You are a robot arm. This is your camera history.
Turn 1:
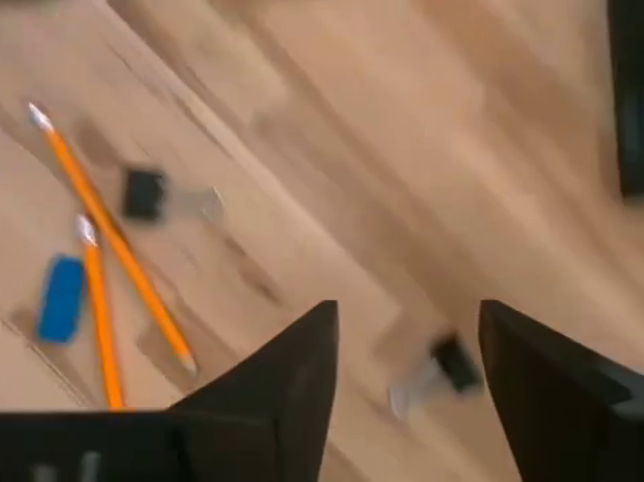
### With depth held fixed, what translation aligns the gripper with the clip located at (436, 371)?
right 27 millimetres, then down 111 millimetres

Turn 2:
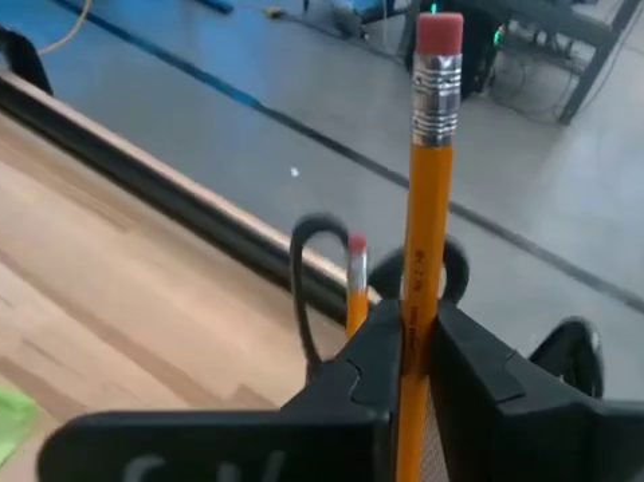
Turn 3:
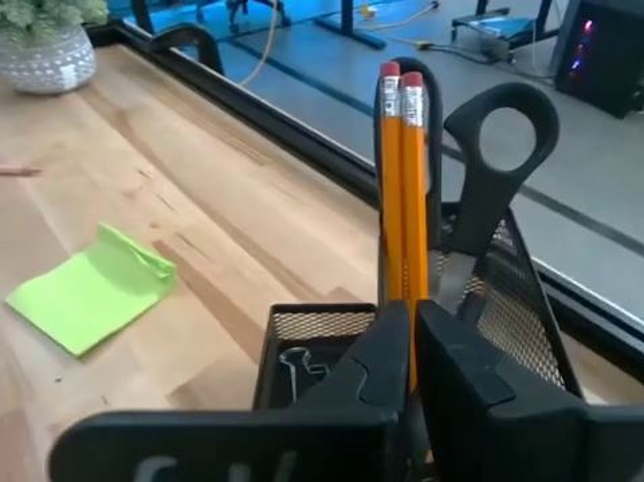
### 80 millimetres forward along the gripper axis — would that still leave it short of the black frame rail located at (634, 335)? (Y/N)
Y

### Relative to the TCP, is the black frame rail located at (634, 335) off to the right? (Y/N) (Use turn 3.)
Y

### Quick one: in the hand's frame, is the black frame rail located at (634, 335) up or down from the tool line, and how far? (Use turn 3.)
down 77 millimetres

